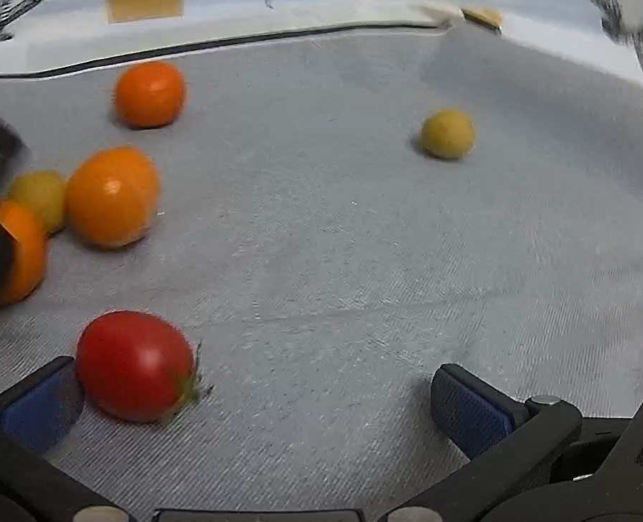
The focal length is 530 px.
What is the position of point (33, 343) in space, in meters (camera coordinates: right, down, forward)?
(-0.092, 0.027, 0.153)

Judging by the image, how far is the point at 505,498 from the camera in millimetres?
68

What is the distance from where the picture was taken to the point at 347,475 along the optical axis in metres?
0.13

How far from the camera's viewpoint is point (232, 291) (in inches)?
7.11

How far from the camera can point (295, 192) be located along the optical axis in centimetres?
22.6

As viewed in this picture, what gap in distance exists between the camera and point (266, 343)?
0.540 ft

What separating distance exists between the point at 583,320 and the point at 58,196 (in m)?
0.20

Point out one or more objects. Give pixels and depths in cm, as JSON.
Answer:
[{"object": "tomato", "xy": [134, 365], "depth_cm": 13.1}]

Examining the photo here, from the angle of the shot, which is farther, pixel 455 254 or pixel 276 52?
pixel 276 52

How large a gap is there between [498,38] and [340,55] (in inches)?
4.14

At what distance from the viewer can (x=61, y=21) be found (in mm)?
357

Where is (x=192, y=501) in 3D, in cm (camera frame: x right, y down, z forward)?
(-3.1, 6.1, 12.2)

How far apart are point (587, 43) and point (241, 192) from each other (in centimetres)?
38.9

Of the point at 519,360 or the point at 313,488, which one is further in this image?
the point at 519,360

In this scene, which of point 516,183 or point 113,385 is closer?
point 113,385

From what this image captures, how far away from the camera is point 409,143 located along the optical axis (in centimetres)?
26.7

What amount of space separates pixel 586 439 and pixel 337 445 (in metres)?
0.07

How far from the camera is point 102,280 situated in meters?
0.18
